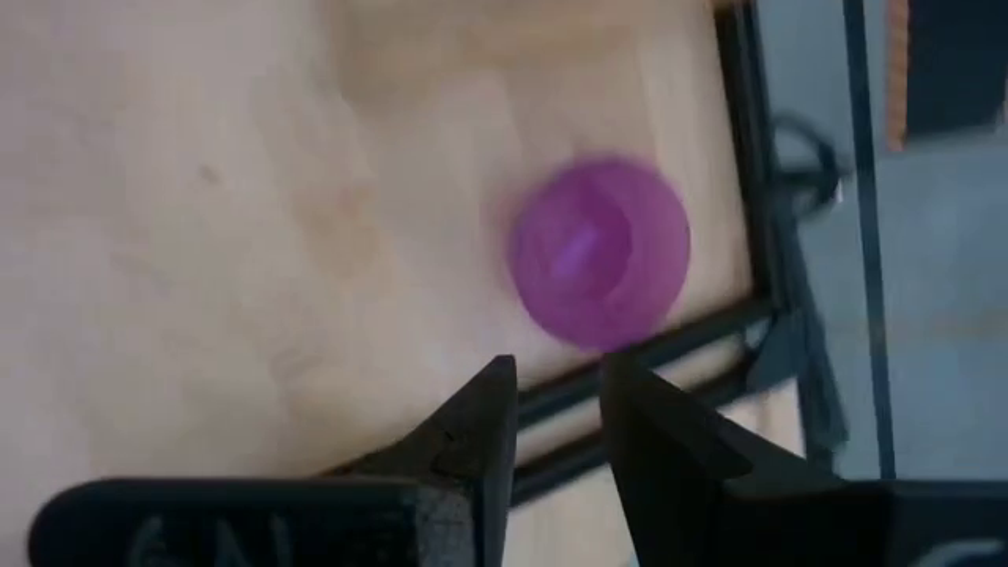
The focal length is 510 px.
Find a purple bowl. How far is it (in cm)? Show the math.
Pixel: (600, 270)
Opposite edges: (556, 337), (643, 164)
Size in the image = √((643 − 556)² + (337 − 164)²) = 194 px
Actual size ≈ 13.2 cm
Distance from the camera = focal length × actual size / size in the image = 510 × 13.2 / 194 = 34.7 cm
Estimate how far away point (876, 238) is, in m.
1.519
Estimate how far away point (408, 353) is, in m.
0.325
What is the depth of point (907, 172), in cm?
150.5
